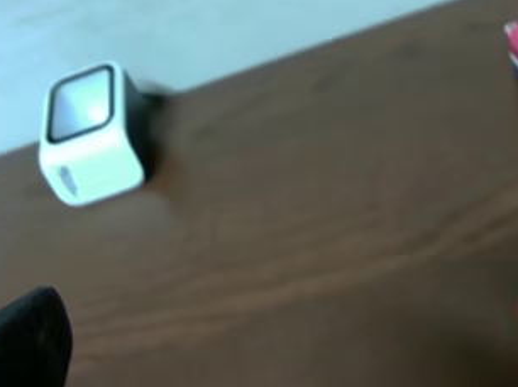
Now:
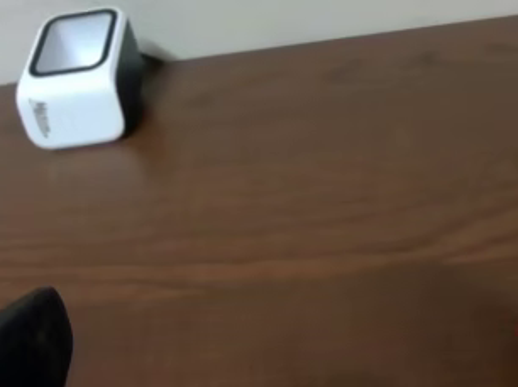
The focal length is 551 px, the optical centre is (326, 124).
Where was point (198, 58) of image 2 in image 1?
[196, 86]
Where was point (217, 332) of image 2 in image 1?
[264, 352]
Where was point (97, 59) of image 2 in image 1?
[105, 117]
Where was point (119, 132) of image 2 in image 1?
[140, 180]
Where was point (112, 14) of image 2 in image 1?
[109, 69]
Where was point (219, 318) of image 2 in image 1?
[263, 340]
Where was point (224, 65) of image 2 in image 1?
[221, 89]
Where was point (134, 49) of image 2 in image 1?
[135, 93]
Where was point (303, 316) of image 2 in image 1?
[335, 326]
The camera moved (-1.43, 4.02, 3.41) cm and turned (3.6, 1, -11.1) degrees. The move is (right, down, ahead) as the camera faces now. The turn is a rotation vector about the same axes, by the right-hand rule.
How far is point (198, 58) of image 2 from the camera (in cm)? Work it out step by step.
In image 1: (196, 86)
Lens distortion: small
With the camera's turn undone = (196, 86) rotated by (-3.6, -1, 11.1) degrees = (193, 95)
Shift in y = 95 − 58 = 37 px
Pixels from centre = 95 − 124 = -29 px
Depth = (focal length × move down − pixels from centre × move ahead) / shift = (551 × 4.02 − (-29) × 3.41) / 37 = (2215.02 − (-98.89)) / 37 = 2313.91 / 37 = 62.5 cm
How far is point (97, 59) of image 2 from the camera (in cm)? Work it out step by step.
In image 1: (105, 117)
Lens distortion: small
With the camera's turn undone = (105, 117) rotated by (-3.6, -1, 11.1) degrees = (96, 108)
Shift in y = 108 − 59 = 49 px
Pixels from centre = 108 − 124 = -16 px
Depth = (focal length × move down − pixels from centre × move ahead) / shift = (551 × 4.02 − (-16) × 3.41) / 49 = (2215.02 − (-54.56)) / 49 = 2269.58 / 49 = 46.3 cm
